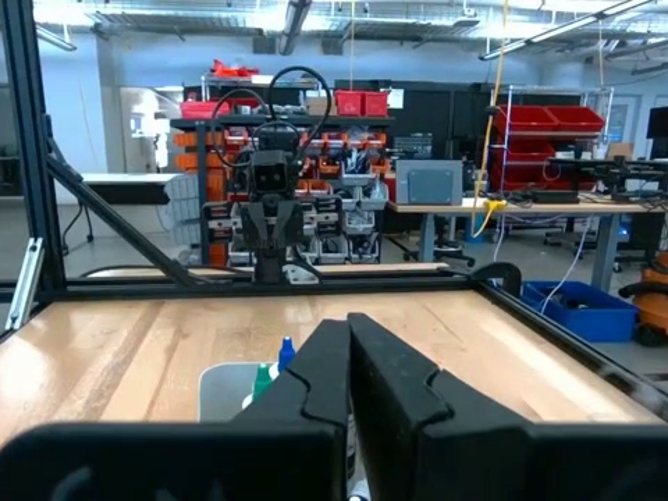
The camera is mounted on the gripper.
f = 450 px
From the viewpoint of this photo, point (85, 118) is 15.0 ft away.
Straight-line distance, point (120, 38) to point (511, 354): 17.3 ft.
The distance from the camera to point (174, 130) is 8.7 ft.
